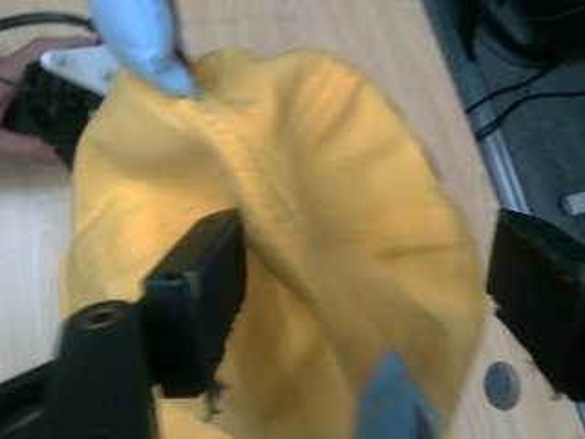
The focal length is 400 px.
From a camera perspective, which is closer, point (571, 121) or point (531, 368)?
point (531, 368)

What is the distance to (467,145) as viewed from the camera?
1.578ft

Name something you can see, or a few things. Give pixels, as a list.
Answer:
- yellow cloth (335, 229)

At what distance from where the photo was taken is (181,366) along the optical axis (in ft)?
0.242

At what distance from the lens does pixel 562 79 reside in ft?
4.668

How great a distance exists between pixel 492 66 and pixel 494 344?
125.2cm

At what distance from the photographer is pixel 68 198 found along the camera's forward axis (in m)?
0.364

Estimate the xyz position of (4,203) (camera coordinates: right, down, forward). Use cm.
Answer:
(-23.9, -1.3, 35.3)

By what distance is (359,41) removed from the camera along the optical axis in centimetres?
48.2

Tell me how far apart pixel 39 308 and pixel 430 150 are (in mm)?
421

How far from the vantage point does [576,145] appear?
135.8 centimetres

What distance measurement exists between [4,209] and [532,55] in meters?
1.658

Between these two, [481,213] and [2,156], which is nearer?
[2,156]

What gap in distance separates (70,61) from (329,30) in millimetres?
323

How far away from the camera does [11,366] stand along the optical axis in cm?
32.6

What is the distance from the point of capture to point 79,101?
0.283 metres

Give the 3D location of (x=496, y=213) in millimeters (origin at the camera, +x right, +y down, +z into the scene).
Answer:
(251, -8, 467)

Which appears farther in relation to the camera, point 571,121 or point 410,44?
point 571,121
